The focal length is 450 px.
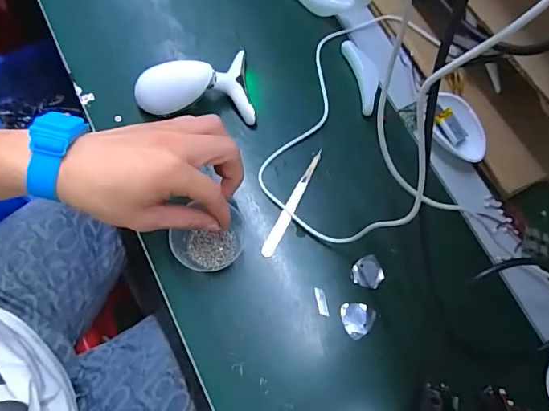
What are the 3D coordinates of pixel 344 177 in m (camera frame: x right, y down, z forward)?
(0.071, -0.029, 0.449)

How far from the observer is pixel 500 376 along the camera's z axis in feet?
1.307

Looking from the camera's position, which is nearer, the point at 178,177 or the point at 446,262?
the point at 178,177

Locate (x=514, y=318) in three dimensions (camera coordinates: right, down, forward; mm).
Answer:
(226, 106, 414)

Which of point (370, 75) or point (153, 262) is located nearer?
point (153, 262)

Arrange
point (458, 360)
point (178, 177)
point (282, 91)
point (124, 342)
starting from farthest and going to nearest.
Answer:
point (124, 342) → point (282, 91) → point (458, 360) → point (178, 177)

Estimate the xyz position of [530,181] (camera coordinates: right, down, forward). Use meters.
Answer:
(0.271, -0.025, 0.464)

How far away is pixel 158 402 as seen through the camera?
51.4 cm

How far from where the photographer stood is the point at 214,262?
16.00 inches

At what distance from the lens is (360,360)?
405mm

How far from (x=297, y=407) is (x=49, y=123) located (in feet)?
0.994

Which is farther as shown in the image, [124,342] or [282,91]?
[124,342]

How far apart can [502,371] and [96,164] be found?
1.272ft

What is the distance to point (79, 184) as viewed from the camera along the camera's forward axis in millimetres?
324

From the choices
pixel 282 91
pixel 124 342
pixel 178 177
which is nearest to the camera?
pixel 178 177

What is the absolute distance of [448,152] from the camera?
1.529 feet

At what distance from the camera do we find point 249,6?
54.6cm

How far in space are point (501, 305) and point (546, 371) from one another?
6.7 centimetres

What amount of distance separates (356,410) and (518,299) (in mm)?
185

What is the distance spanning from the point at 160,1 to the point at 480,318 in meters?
0.498

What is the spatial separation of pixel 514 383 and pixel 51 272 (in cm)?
52.7

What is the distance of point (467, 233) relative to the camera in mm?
427

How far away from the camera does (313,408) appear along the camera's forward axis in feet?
1.280
